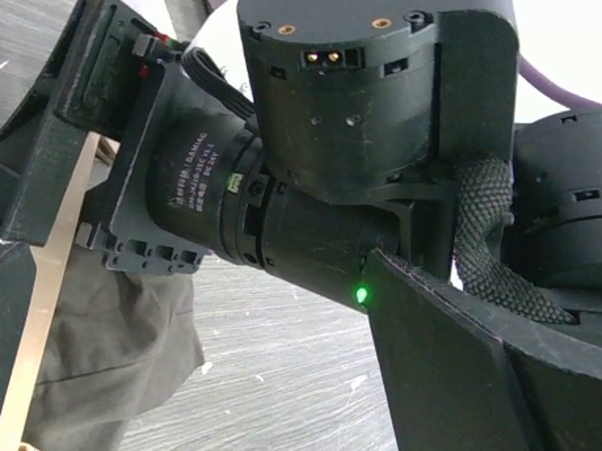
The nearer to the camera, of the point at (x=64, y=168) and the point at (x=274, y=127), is the point at (x=274, y=127).
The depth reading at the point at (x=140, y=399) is 341mm.
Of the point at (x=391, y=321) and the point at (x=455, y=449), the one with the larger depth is the point at (x=391, y=321).
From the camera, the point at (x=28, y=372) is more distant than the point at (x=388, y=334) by 110mm.
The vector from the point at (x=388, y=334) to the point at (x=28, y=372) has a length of 186mm.
